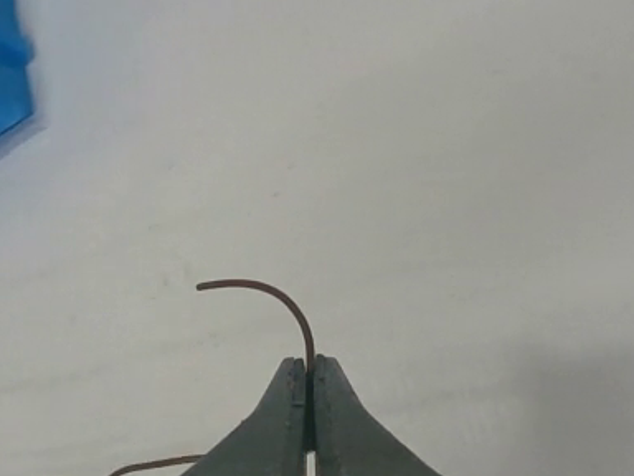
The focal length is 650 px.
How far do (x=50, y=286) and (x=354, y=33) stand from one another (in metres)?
0.252

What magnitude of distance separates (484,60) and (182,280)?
0.206 meters

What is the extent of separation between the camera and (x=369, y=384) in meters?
0.318

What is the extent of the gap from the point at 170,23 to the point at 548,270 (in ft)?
0.936

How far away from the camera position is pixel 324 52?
1.223 feet

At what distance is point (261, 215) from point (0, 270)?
212mm

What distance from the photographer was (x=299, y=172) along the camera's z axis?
361 mm

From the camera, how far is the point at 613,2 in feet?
1.030

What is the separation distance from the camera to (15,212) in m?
0.452

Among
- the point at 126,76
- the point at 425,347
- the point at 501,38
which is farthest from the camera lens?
the point at 126,76

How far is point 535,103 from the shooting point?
317 mm

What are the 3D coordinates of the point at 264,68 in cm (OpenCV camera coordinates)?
(-3.1, -9.9, 38.7)

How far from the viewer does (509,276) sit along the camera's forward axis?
11.87 inches

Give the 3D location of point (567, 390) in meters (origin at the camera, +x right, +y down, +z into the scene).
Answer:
(0.111, 0.068, 0.280)

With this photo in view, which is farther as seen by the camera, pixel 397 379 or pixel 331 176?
pixel 331 176

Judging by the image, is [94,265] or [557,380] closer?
[557,380]

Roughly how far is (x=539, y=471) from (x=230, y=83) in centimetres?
27.5

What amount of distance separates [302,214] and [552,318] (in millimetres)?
141

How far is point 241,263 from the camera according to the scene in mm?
364

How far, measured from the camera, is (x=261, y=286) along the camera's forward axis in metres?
0.355

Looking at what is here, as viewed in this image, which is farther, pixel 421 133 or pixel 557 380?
pixel 421 133

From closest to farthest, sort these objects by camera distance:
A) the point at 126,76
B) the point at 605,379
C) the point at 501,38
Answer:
the point at 605,379 < the point at 501,38 < the point at 126,76

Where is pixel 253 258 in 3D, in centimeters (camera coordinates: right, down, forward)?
(-3.6, 1.2, 36.1)
